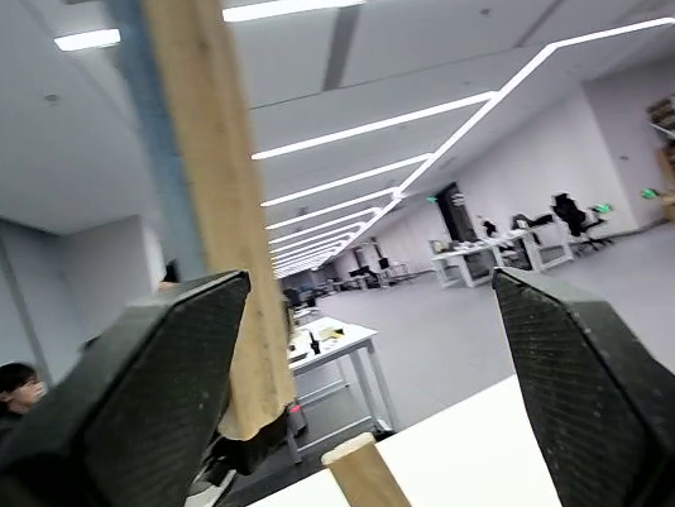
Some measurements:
What's the distance to pixel (135, 334) from the camera position (cm)?
Answer:
It's about 6.3 cm away.
Which is closest to the camera between pixel (206, 440) and pixel (588, 397)?
Answer:
I'd say pixel (588, 397).
Is pixel (443, 430) or is pixel (622, 502) the farther one from the camera?
Answer:
Pixel (443, 430) is farther.
Where along the depth axis is pixel (239, 317), counting from the camera (cm)?
Answer:
Looks like 9.8 cm.
Pixel (239, 317) to pixel (622, 502), how far (cm)?
Answer:
roughly 8.3 cm
Judging from the image, how far is pixel (206, 440) from pixel (527, 286) (cm)?
Answer:
They're about 7.5 cm apart.
